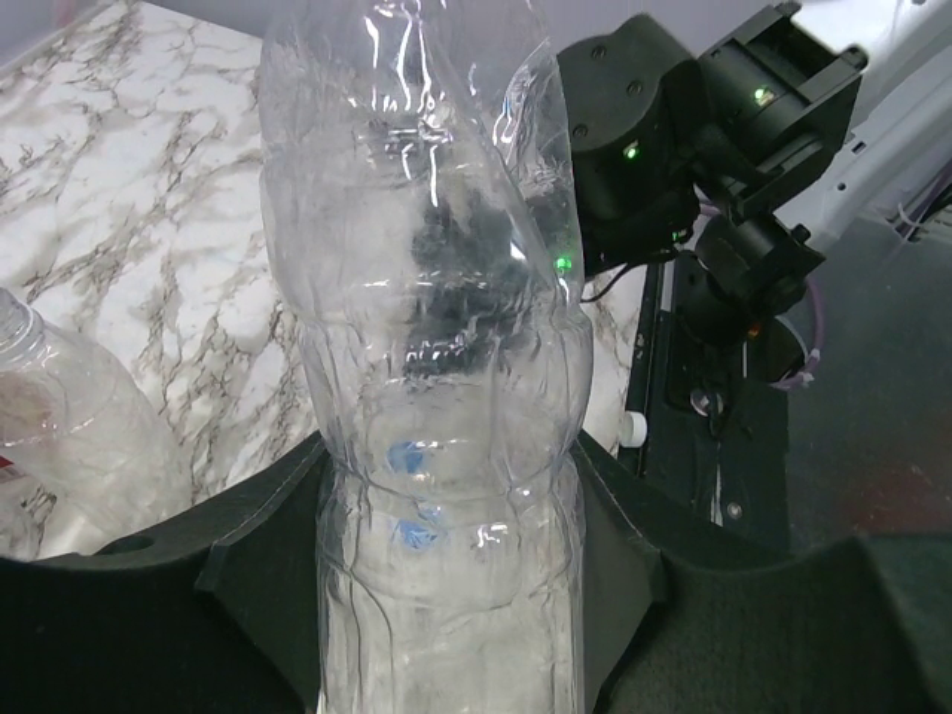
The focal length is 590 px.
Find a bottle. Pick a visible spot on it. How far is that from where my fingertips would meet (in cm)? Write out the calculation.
Where the fingertips would meet: pixel (454, 438), depth ≈ 14.9 cm
Bottle: pixel (81, 430), depth ≈ 27.4 cm
Ahead = object depth − fingertip depth = 27.4 − 14.9 = 12.5 cm
Right of the fingertips ≈ -18.3 cm
Down from the fingertips ≈ 1.3 cm
Total distance = √(ahead² + right² + down²) = √(12.5² + (-18.3)² + 1.3²) = 22.2 cm
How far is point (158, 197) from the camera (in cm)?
55.2
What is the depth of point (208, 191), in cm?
56.7
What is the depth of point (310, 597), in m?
0.11
